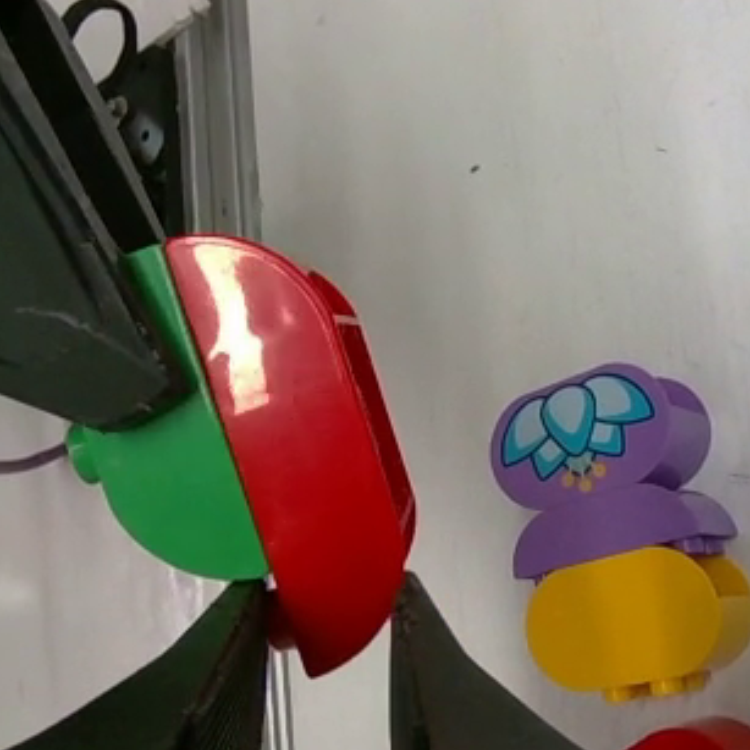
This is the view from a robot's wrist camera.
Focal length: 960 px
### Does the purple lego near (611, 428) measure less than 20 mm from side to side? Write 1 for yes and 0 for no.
0

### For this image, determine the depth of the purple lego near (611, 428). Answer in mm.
Its depth is about 291 mm.

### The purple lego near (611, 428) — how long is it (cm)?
I'd put the purple lego near (611, 428) at 6.7 cm.

